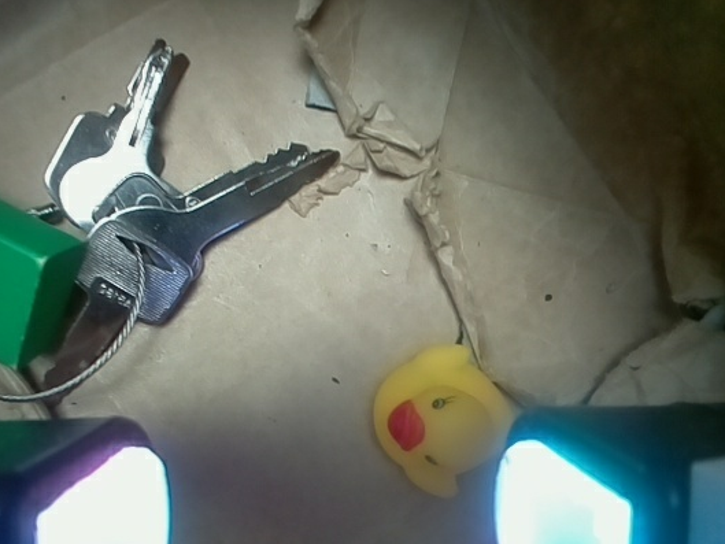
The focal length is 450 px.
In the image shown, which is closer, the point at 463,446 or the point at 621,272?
the point at 463,446

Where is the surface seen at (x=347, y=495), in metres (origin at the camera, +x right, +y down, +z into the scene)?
(-0.004, 0.058, 0.115)

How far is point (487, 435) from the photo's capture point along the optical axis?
106mm

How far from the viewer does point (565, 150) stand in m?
0.130

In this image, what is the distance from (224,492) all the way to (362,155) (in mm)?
94

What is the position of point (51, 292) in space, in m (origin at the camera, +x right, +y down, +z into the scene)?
(-0.066, 0.004, 0.089)

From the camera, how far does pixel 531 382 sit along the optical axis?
0.123 meters

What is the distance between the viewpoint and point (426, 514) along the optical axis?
0.116 meters

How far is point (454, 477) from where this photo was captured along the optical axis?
0.108 metres

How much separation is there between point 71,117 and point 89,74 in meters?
0.013

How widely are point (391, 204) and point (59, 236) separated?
0.081 m

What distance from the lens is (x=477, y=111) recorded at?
0.419 feet

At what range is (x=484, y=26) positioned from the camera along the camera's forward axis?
12.7 cm

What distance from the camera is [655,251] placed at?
0.130 m

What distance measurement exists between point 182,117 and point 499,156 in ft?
0.284

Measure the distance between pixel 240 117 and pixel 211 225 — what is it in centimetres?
3.1

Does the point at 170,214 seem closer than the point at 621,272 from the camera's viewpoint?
Yes

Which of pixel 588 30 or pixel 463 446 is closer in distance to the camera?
pixel 463 446

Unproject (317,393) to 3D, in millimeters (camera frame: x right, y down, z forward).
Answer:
(-12, 32, 117)

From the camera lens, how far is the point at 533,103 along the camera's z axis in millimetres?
129
